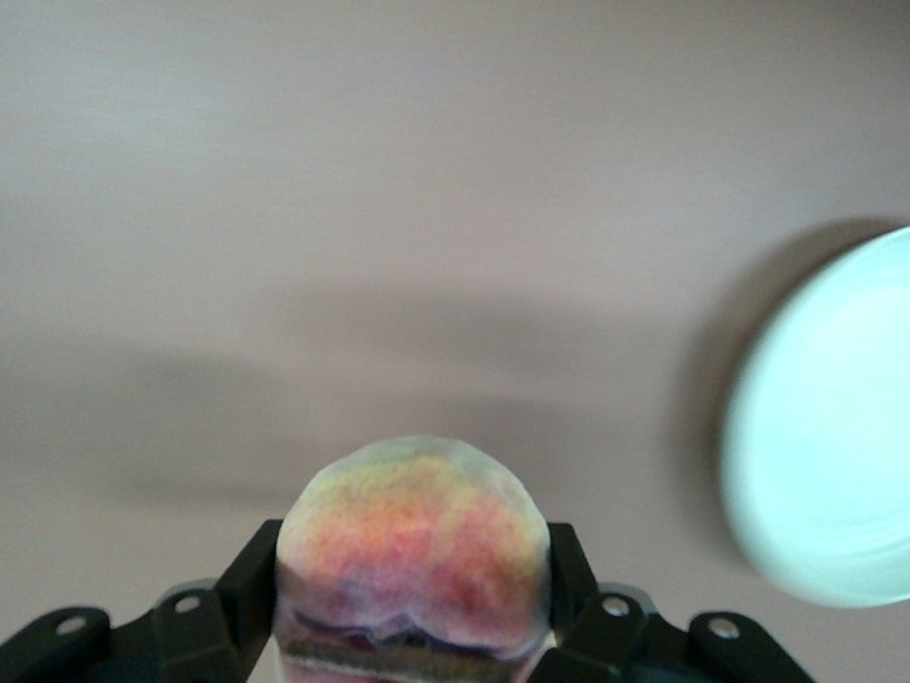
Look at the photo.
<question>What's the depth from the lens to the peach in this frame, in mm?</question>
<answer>~123 mm</answer>
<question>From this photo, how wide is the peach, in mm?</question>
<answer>~65 mm</answer>
